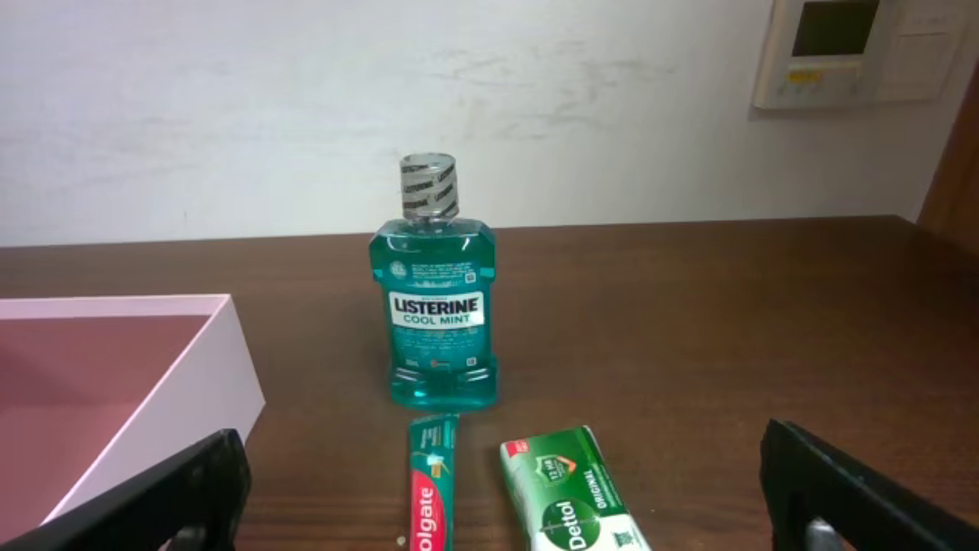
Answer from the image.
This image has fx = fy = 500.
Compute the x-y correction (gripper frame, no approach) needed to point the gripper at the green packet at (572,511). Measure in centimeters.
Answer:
right by 4.4 / down by 14.3
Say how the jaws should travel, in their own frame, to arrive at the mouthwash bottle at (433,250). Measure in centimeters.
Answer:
left by 3.2 / down by 4.0 / forward by 20.5
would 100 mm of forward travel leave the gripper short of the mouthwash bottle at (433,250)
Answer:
yep
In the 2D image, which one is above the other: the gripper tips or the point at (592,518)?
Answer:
the gripper tips
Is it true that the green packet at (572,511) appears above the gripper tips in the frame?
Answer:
nope
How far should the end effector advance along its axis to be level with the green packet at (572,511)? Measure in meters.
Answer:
0.106
